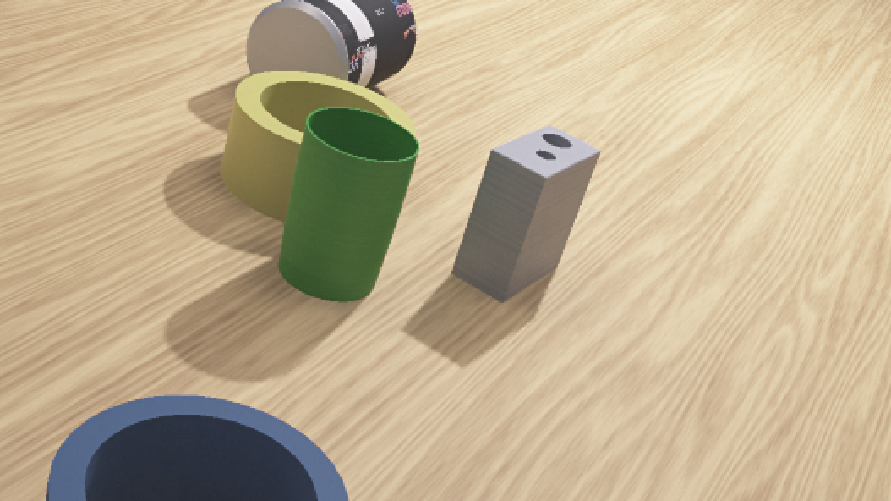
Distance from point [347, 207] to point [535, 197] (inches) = 4.0 inches
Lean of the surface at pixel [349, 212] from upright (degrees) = 1°
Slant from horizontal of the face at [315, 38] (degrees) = 90°
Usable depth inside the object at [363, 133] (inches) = 3.0 inches
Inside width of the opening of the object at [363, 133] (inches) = 2.1 inches
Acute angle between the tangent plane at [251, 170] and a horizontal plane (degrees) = 90°
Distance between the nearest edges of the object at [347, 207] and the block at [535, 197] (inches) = 1.8 inches
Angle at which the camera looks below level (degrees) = 28°
